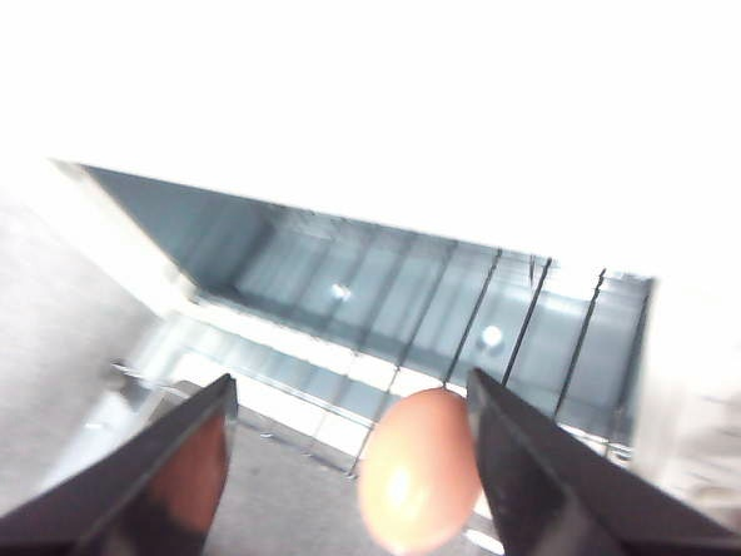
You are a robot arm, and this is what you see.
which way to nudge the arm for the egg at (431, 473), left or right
right
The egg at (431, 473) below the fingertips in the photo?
yes
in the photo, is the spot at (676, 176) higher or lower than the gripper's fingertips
higher
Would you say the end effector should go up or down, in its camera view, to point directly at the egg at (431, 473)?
down
